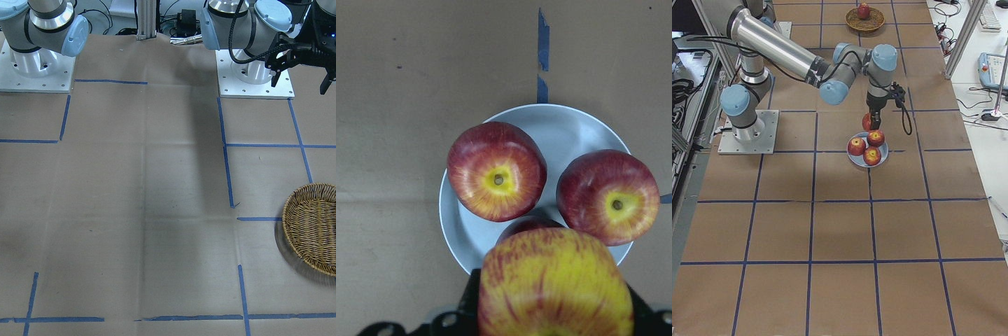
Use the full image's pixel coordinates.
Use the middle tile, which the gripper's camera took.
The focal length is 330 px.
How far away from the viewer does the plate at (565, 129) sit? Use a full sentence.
The distance between the lens and the plate at (565, 129) is 11 inches.
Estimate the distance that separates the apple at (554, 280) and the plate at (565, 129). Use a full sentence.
The distance separating the apple at (554, 280) and the plate at (565, 129) is roughly 8 inches.
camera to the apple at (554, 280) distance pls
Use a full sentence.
The camera sees the apple at (554, 280) at a depth of 4 inches.
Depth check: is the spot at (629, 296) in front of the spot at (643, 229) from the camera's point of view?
yes
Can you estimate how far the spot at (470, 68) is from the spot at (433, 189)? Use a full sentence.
The vector from the spot at (433, 189) to the spot at (470, 68) has a length of 5 inches.
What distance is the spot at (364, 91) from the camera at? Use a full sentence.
The spot at (364, 91) sits 12 inches from the camera.
